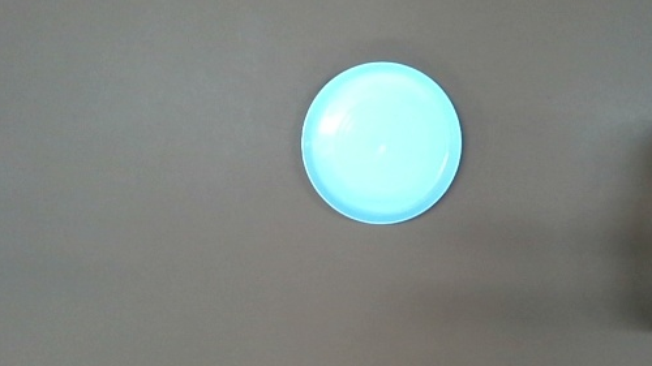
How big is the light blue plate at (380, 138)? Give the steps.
Real size ≈ 18.7 cm
Edges: (381, 63), (381, 223)
Size in pixels = 223 - 63 = 160 px
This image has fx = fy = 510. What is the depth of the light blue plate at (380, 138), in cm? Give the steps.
Distance from the camera = focal length × real size / size in pixels = 510 × 18.7 / 160 = 59.6 cm
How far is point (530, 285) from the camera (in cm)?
62.9
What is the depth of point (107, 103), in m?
0.612
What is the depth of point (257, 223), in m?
0.628
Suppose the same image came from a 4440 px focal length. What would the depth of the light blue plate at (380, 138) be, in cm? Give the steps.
Distance from the camera = focal length × real size / size in pixels = 4440 × 18.7 / 160 = 518.9 cm
